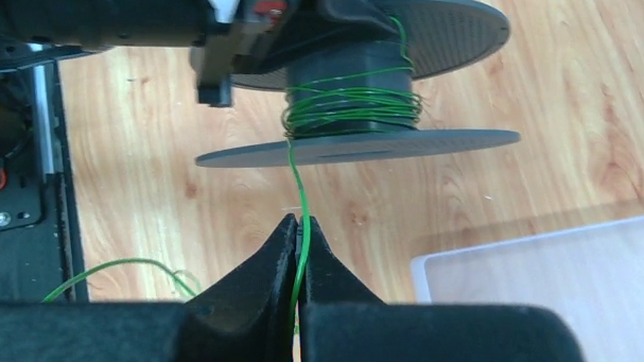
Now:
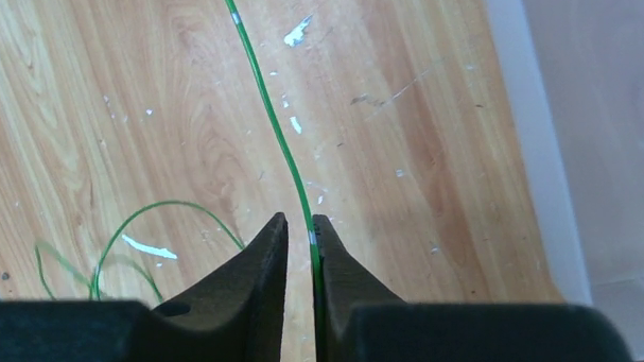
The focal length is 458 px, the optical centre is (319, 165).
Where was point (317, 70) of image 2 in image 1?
hidden
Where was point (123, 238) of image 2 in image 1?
out of view
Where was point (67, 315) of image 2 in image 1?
on the gripper
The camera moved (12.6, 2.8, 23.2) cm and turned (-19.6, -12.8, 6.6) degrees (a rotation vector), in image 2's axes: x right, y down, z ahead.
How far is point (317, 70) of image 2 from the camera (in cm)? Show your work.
In image 1: hidden, so can't triangulate
Estimated depth ≈ 21.6 cm
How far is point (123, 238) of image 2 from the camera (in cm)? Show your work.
In image 1: out of view, so can't triangulate
Estimated depth ≈ 25.0 cm
